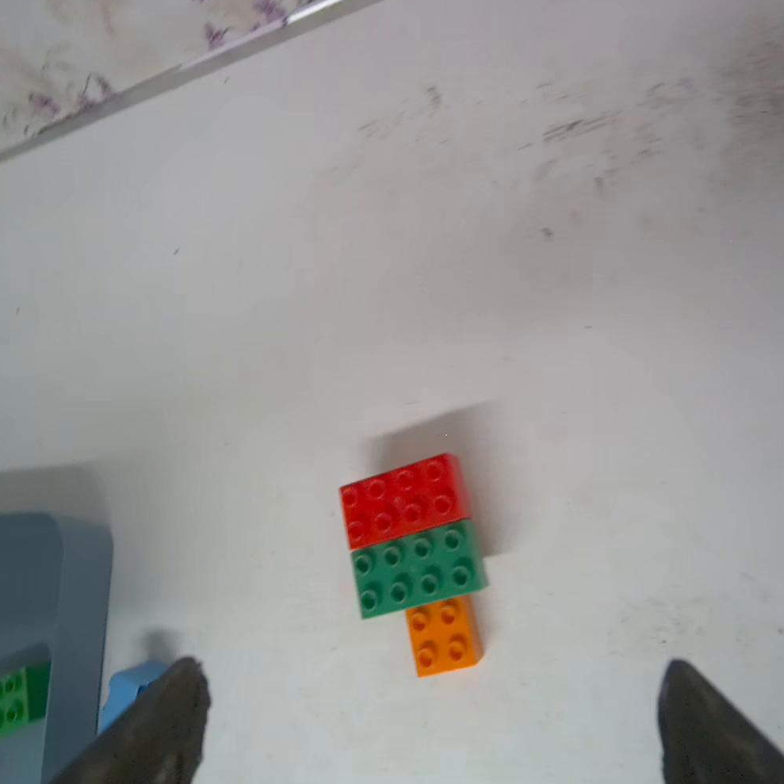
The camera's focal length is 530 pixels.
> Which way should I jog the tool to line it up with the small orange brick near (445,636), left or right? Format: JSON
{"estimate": "right"}
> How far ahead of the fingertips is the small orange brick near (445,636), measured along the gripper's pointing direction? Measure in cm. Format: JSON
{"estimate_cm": 12.6}
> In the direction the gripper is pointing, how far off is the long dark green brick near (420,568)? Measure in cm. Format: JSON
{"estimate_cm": 13.4}
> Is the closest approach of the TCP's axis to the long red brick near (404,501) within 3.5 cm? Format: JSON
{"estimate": false}
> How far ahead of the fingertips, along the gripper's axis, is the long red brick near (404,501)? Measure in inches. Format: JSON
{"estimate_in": 6.2}
